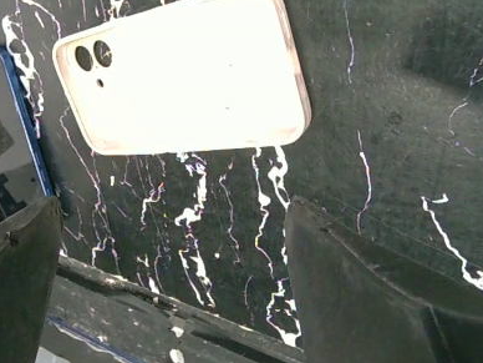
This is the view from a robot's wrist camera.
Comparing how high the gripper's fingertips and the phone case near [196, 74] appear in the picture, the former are lower.
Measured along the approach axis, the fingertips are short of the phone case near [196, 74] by 4.2 inches.
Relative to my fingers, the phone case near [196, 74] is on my right.
